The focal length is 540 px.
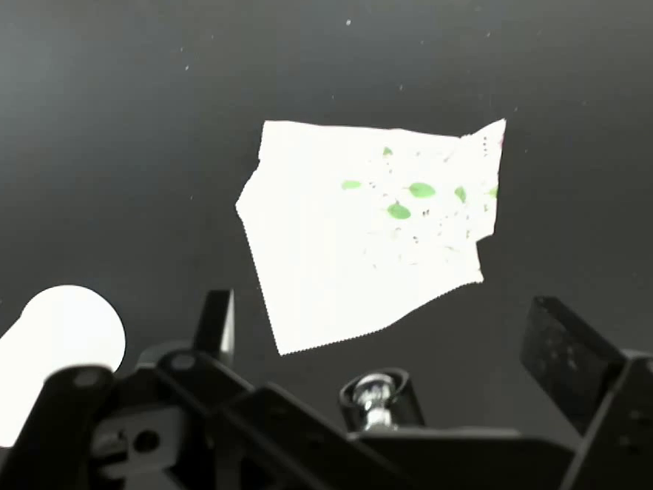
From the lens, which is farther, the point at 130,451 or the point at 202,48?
the point at 202,48

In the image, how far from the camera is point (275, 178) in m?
0.414

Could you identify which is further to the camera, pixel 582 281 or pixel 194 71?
pixel 582 281

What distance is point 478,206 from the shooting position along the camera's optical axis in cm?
42.9

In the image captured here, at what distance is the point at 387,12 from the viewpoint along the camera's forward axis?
39.3cm

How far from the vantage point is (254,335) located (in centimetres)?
44.3

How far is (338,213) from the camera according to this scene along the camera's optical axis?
1.391 feet

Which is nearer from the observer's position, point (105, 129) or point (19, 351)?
point (19, 351)

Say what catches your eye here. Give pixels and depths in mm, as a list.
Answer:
- towel (313, 256): 430 mm

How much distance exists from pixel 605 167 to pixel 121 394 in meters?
0.417

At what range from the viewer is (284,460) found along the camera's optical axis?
0.081m

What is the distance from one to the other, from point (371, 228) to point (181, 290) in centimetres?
16.0

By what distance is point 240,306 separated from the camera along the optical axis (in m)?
0.436

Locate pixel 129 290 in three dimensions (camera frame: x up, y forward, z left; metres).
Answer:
(-0.037, 0.428, 0.160)

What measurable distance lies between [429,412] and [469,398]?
3.5cm

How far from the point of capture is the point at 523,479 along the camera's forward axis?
0.089 metres

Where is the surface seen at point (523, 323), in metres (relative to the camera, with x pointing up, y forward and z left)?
(-0.064, 0.455, -0.158)

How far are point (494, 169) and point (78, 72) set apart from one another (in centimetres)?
31.9
